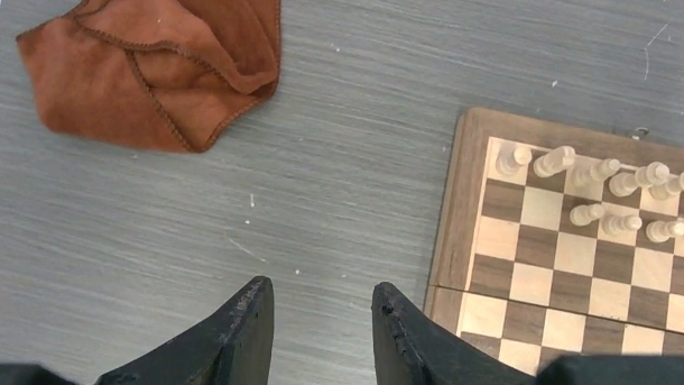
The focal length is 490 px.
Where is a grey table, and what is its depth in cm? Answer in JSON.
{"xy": [77, 244], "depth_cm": 38.1}
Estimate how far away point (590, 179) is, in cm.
35.7
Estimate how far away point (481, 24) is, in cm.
41.3
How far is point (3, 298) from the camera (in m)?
0.375
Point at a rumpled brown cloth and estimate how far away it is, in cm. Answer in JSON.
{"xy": [162, 58], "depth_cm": 34.9}
